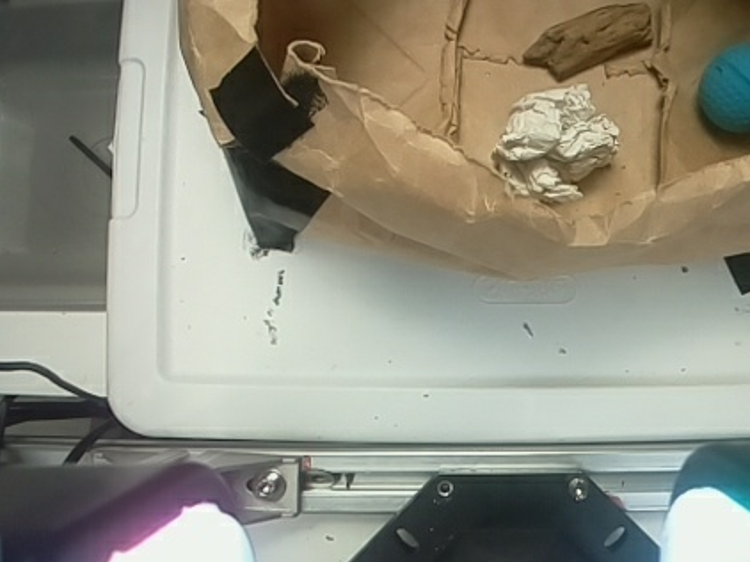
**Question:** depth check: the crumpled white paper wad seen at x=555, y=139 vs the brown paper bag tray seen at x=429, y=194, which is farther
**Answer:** The crumpled white paper wad

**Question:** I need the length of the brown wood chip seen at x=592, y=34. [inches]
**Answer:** Approximately 2.6 in

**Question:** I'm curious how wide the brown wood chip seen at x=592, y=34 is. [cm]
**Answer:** Approximately 2.4 cm

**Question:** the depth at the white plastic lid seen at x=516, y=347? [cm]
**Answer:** Approximately 28.3 cm

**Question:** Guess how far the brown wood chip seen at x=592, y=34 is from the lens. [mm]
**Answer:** Approximately 277 mm

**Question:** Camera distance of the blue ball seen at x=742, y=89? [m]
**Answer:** Approximately 0.257 m

